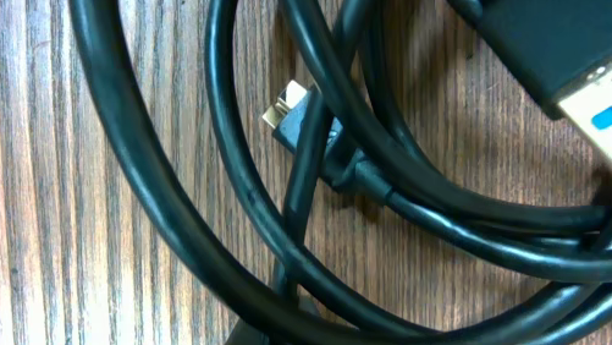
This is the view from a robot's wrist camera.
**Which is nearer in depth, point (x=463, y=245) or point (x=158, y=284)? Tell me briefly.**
Closer: point (x=463, y=245)

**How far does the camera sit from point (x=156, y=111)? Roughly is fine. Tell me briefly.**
Depth: 96 millimetres.

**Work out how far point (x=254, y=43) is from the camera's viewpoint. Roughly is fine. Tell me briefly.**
Roughly 94 millimetres from the viewpoint.

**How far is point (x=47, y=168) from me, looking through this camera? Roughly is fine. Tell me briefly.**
Its depth is about 99 millimetres.

